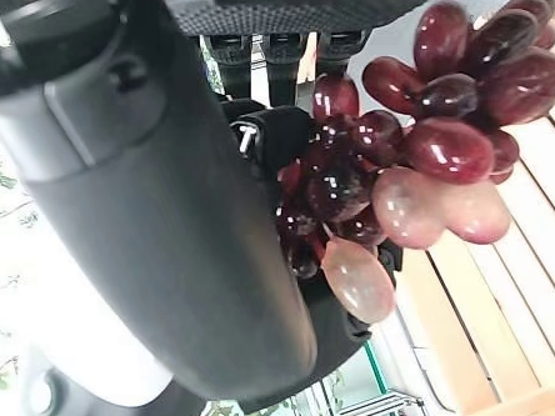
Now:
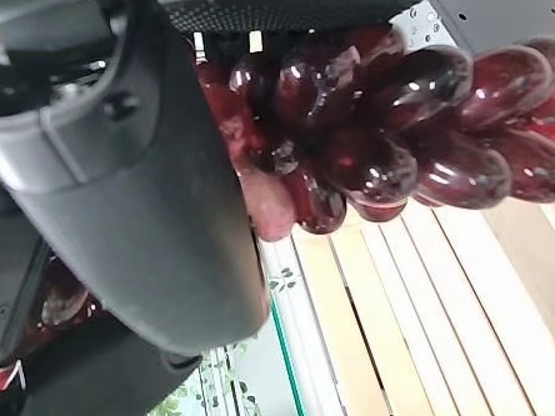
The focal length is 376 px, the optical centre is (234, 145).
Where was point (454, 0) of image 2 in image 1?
out of view
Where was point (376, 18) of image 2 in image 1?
on the gripper
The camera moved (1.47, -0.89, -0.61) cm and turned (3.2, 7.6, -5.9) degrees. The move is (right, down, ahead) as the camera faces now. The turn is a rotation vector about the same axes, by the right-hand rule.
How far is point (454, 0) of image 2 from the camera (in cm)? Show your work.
Same point in image 1: out of view, so can't triangulate
Depth by eye: about 47.6 cm
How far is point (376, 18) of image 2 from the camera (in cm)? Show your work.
Same point in image 1: it moves with the camera, so can't triangulate
Depth by eye: about 8.0 cm
